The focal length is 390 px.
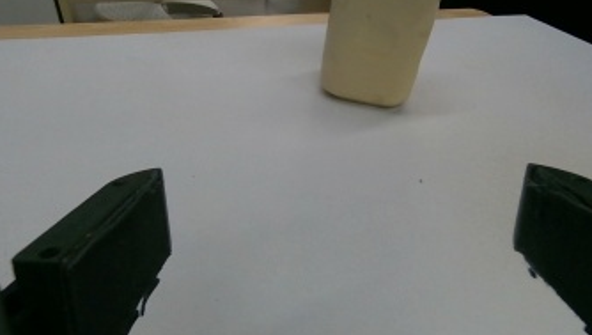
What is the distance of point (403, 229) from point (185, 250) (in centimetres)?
12.9

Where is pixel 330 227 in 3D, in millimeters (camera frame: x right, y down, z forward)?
(21, 36, 232)

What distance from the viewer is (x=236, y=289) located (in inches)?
7.64

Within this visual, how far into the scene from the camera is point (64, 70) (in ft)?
1.124

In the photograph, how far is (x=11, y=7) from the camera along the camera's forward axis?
1.167m

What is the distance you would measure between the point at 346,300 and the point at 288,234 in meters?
0.050

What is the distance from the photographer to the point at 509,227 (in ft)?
0.813

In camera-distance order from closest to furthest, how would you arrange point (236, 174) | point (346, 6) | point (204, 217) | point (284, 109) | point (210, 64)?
1. point (204, 217)
2. point (236, 174)
3. point (346, 6)
4. point (284, 109)
5. point (210, 64)

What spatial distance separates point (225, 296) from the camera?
191 millimetres

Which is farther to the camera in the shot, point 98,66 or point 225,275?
point 98,66

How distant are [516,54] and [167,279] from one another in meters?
0.507

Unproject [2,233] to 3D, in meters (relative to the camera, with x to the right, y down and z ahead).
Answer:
(-0.155, 0.035, 0.205)

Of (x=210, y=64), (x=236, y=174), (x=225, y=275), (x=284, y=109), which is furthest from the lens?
(x=210, y=64)

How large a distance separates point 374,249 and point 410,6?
18.3 centimetres

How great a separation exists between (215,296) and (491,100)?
1.099 feet

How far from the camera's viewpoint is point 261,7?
208.2 cm

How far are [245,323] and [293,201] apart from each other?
86mm

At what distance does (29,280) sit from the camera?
59mm

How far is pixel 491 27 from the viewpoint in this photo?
57.3cm

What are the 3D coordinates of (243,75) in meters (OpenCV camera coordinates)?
(-0.050, -0.088, 0.368)

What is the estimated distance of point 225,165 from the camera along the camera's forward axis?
10.44 inches

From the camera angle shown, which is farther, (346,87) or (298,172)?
(346,87)
